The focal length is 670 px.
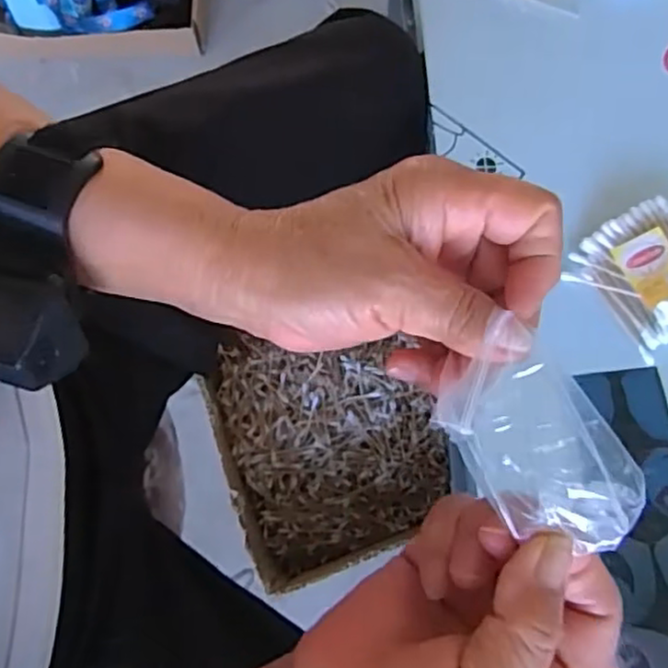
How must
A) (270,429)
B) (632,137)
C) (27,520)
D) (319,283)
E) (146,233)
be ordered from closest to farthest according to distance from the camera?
(319,283) → (146,233) → (27,520) → (632,137) → (270,429)

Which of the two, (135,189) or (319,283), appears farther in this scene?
(135,189)

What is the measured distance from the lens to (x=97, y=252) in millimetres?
254

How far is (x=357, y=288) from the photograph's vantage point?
0.215 m

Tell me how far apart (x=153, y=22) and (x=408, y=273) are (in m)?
0.894

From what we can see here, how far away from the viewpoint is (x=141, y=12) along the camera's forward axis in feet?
3.046

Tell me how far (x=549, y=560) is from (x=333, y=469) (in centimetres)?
59.2

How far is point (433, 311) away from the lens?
0.223 metres

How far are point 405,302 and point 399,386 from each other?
1.975 feet

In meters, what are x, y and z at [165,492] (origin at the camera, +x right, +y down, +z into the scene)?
(-0.106, 0.099, 0.447)

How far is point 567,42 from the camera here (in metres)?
0.480

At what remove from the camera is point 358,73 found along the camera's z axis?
42.4 cm

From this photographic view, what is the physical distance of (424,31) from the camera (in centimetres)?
51.0

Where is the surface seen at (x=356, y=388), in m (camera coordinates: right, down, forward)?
(0.027, 0.062, 0.798)

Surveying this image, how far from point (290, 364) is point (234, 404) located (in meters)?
0.078

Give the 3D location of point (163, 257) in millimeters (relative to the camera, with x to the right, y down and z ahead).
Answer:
(-62, -28, 247)

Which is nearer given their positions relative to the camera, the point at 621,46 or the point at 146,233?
the point at 146,233

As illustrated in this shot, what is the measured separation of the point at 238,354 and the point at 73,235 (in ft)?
1.880

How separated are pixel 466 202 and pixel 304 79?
0.787ft

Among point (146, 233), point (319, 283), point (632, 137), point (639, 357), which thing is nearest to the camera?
point (319, 283)

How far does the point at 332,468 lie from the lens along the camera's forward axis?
2.595 feet

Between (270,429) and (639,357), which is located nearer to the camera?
(639,357)

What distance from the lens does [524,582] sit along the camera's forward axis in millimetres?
207
